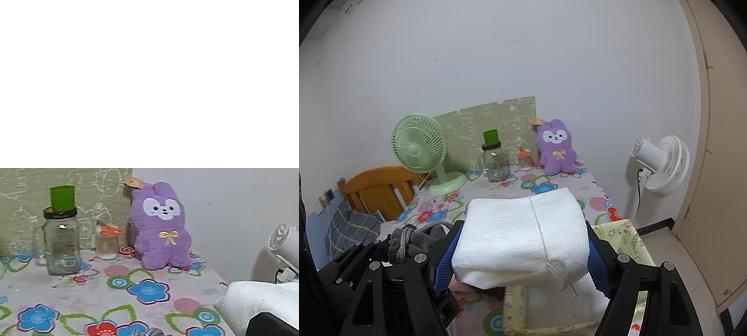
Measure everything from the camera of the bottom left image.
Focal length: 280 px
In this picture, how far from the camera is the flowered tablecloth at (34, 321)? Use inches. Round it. 18
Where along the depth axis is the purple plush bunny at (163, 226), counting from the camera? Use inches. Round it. 25
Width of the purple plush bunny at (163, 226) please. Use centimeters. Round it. 12
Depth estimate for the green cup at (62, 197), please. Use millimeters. 539
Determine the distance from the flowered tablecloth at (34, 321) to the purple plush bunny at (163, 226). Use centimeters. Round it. 36
